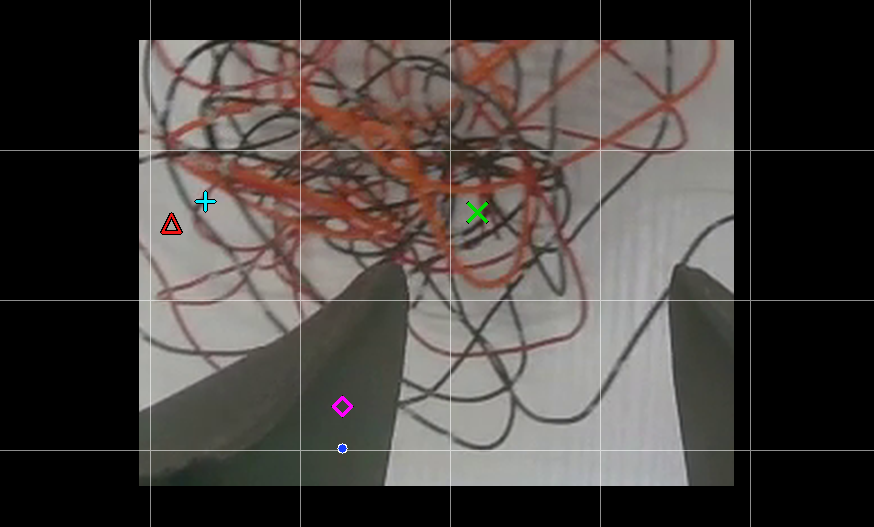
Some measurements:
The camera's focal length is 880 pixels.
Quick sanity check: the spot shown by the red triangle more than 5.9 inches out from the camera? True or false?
true
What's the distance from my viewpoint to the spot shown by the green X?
about 10.7 inches
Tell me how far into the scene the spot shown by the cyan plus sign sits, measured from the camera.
about 11.8 inches
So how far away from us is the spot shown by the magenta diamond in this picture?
about 3.9 inches
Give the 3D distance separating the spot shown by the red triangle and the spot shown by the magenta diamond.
about 8.8 inches
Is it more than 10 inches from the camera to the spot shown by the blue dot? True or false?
false
